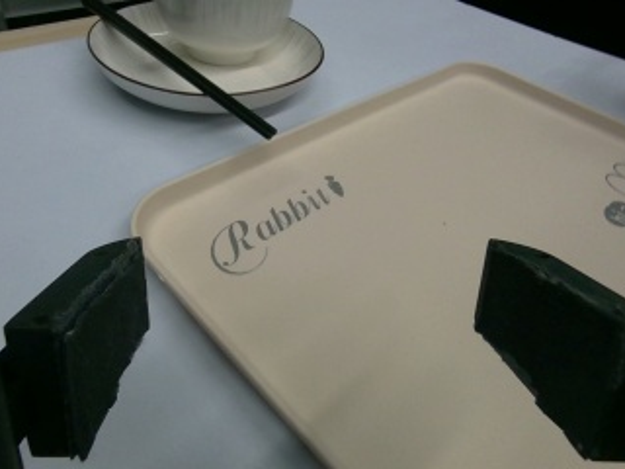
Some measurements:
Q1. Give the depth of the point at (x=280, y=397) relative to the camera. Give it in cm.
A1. 16.4 centimeters, roughly.

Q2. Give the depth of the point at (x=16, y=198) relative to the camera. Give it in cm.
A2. 22.6 centimeters, roughly.

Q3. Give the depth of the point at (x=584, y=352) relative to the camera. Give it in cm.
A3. 7.4 centimeters, roughly.

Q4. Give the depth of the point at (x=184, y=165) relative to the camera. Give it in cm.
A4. 27.1 centimeters, roughly.

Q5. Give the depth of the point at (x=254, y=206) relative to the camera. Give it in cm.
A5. 25.0 centimeters, roughly.

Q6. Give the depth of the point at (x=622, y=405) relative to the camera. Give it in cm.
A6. 7.0 centimeters, roughly.

